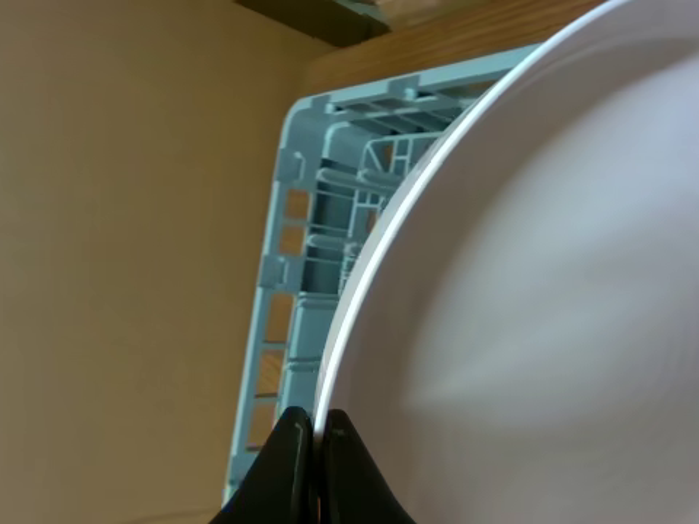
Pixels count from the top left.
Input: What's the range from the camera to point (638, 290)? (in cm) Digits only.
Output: 13.9
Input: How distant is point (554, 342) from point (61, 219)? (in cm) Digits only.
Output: 49.3
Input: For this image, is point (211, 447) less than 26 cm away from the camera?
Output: no
